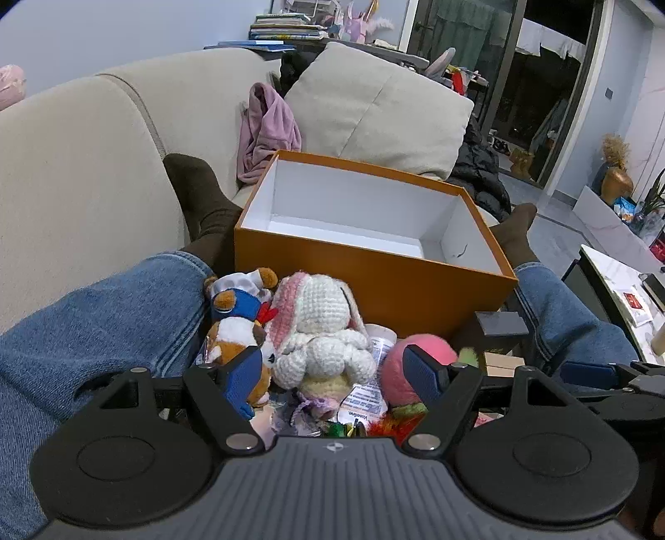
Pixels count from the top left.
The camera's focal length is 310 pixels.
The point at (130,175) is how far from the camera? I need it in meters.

Close to 0.291 meters.

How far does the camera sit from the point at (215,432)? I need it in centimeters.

6.1 centimeters.

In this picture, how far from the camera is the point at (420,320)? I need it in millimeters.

331 millimeters.

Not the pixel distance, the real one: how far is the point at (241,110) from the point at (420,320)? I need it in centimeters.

They're about 54.4 centimeters apart.

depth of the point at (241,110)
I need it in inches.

22.1 inches from the camera.

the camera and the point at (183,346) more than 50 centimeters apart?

No

